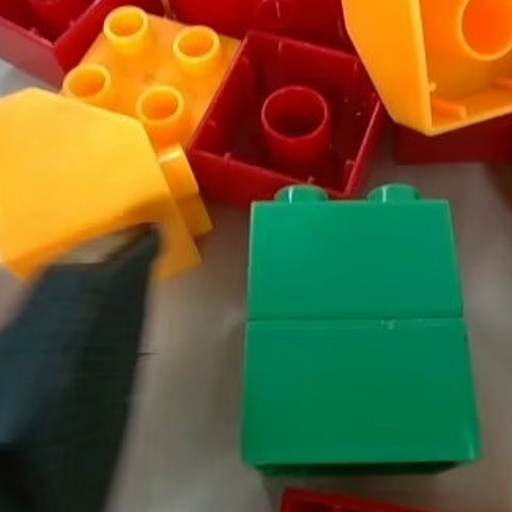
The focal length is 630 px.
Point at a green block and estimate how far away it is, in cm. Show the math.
Pixel: (344, 396)
Edges: (242, 398), (472, 395)
Apparent size = sqrt((472 - 242)^2 + (398 - 395)^2) = 230 px
Real size ≈ 3.2 cm
Distance from the camera = focal length * real size / apparent size = 630 * 3.2 / 230 = 8.8 cm
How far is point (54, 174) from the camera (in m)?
0.100
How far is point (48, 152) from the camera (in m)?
0.102
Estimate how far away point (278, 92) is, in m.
0.118
